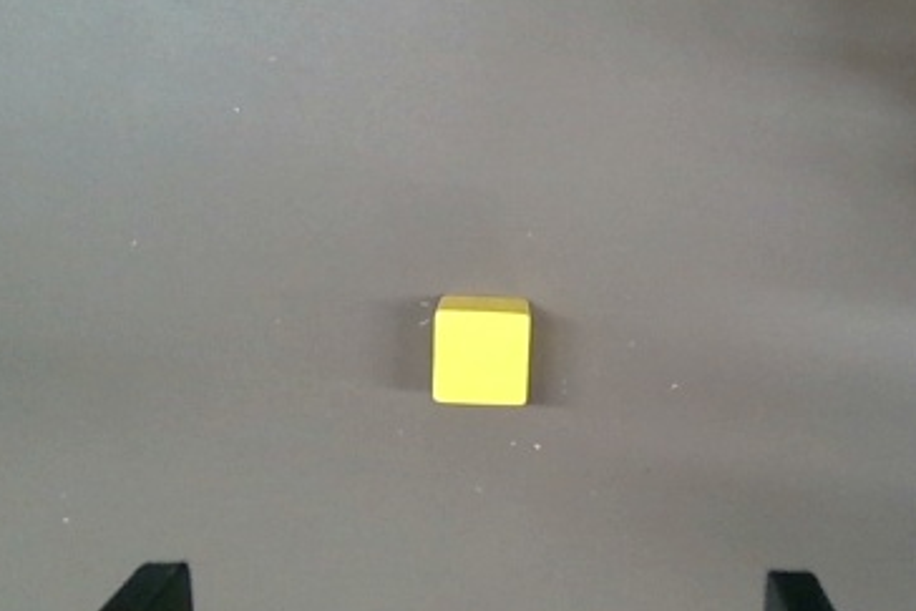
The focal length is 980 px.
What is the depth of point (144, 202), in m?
0.547
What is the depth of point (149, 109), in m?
0.541
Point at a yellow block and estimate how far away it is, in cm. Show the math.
Pixel: (481, 335)
Opposite edges: (481, 297), (481, 403)
Size in the image = 403 - 297 = 106 px
Physical size: about 5.5 cm
Depth = focal length * physical size / size in the image = 980 * 5.5 / 106 = 50.8 cm
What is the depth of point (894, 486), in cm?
57.4
